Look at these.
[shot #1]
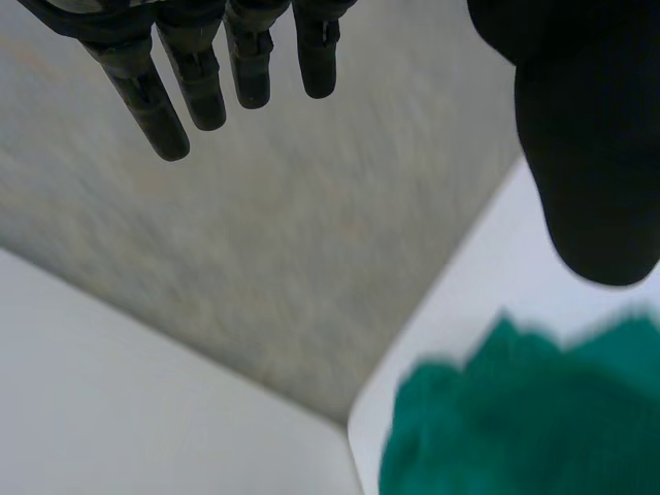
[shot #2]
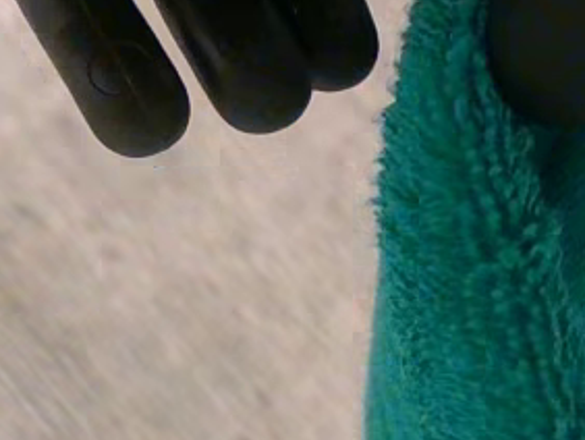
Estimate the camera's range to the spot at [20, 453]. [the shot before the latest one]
31.4 cm
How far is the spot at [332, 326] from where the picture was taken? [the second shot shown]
78.0 cm
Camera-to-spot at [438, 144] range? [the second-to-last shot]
55.7 cm
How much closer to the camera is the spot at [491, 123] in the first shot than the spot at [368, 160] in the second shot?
26.9 cm
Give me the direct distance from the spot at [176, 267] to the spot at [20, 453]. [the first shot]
26.5 cm
